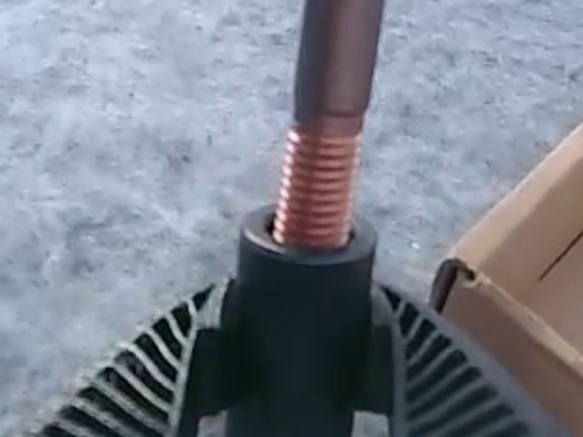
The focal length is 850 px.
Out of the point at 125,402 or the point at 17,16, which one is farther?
the point at 17,16

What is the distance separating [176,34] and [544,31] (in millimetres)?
126

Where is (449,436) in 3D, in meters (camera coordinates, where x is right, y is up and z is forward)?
(0.017, -0.023, 0.093)

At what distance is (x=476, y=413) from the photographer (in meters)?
0.096

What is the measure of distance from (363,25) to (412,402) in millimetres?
43

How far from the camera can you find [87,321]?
0.196 m

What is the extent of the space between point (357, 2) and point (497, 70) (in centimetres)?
18.6

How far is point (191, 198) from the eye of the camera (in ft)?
0.740

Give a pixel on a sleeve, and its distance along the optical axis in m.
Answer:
(291, 390), 0.112 m

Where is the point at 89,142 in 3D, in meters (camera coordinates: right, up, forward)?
(-0.056, 0.021, 0.238)

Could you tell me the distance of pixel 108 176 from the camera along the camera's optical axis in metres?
0.229

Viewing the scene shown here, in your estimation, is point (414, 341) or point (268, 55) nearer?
point (414, 341)

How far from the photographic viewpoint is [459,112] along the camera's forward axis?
254 mm

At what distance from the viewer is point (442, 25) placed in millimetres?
284

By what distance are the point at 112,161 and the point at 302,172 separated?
13.7cm

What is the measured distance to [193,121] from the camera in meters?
0.247

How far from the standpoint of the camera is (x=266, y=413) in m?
0.114

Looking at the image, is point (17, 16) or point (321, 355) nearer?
point (321, 355)
